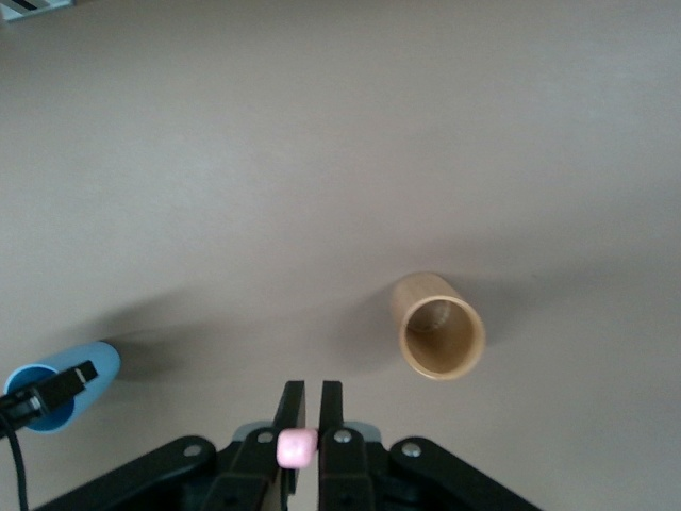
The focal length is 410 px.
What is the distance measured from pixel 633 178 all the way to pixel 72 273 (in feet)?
2.272

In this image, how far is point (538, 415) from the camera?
1.737ft

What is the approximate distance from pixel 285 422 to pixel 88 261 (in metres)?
0.492

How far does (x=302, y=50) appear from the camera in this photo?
0.465m

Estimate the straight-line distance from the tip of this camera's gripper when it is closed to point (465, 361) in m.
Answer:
0.259

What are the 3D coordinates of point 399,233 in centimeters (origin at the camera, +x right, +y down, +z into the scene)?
(6.8, -2.8, 49.6)

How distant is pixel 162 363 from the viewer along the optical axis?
53.3 centimetres

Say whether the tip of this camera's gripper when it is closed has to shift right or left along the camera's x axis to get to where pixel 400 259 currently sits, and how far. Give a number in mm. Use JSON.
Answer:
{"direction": "right", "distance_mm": 81}

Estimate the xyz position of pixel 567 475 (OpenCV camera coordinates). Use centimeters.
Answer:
(29.9, 29.0, 54.2)

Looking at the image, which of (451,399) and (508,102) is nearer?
(508,102)

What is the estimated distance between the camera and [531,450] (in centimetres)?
53.8

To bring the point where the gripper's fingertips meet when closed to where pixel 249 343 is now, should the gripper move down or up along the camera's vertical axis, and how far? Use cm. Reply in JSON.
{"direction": "down", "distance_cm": 5.0}

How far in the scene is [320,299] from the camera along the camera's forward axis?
0.513 metres

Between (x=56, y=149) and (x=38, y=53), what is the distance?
108 mm

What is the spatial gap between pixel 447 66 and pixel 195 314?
0.424 m

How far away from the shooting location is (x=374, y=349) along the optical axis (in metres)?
0.521

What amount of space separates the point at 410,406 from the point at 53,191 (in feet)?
1.710

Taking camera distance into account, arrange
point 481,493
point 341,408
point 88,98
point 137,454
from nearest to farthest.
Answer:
1. point 481,493
2. point 341,408
3. point 88,98
4. point 137,454

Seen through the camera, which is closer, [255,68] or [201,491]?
[201,491]

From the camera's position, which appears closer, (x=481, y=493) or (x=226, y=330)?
(x=481, y=493)

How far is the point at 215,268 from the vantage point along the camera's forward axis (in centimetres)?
51.0

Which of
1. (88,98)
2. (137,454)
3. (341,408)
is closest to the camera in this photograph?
(341,408)

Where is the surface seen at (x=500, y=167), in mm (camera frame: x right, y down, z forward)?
(184, -105, 480)

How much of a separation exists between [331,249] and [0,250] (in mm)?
418

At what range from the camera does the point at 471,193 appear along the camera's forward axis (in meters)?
0.486

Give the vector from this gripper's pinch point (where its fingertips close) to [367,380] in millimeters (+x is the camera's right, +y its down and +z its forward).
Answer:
(42, 99, 364)

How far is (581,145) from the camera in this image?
473 mm
